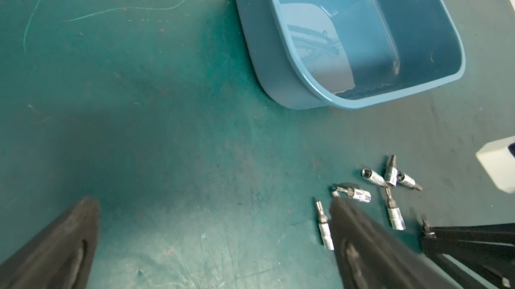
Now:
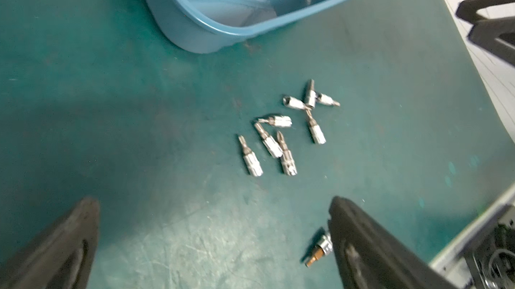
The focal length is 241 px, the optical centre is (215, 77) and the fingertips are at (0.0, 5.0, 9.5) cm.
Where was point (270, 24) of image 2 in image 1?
[373, 100]
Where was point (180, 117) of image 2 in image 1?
[264, 167]
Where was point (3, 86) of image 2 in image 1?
[129, 108]
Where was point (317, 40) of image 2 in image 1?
[401, 114]
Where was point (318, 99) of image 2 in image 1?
[400, 178]
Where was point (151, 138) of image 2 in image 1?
[236, 182]
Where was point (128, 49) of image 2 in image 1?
[226, 92]
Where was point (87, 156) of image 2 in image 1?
[182, 187]
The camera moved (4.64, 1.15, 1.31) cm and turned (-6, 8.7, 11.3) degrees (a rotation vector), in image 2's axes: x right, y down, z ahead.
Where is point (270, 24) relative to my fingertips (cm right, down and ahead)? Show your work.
Match in image 1: (373, 100)
Lens distortion: small
Without the rotation = (373, 100) rotated by (6, -8.7, -11.3) degrees = (324, 49)
Parallax in x = 324 − 270 = 54 px
Pixels from centre = 324 − 215 = 109 px
Depth = (focal length × move right − pixels from centre × move ahead) / parallax = (241 × 4.64 − 109 × 1.31) / 54 = (1118.24 − 142.79) / 54 = 975.45 / 54 = 18.1 cm
Right of the camera ≈ 4.1 cm
Down from the camera ≈ -3.8 cm
From the fingertips = (right, down, depth) − fingertips = (4.1, -3.8, 18.1) − (0.0, 5.0, 9.5) = (4.1, -8.8, 8.6) cm
Would closing now pinch that exact spot? no
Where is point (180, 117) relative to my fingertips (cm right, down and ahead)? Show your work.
Match in image 1: (264, 167)
Lens distortion: small
Without the rotation = (264, 167) rotated by (6, -8.7, -11.3) degrees = (239, 131)
Parallax in x = 239 − 180 = 59 px
Pixels from centre = 239 − 215 = 24 px
Depth = (focal length × move right − pixels from centre × move ahead) / parallax = (241 × 4.64 − 24 × 1.31) / 59 = (1118.24 − 31.44) / 59 = 1086.8 / 59 = 18.4 cm
Right of the camera ≈ -2.6 cm
Down from the camera ≈ 2.8 cm
From the fingertips = (right, down, depth) − fingertips = (-2.6, 2.8, 18.4) − (0.0, 5.0, 9.5) = (-2.6, -2.2, 8.9) cm
Would closing now pinch that exact spot? no
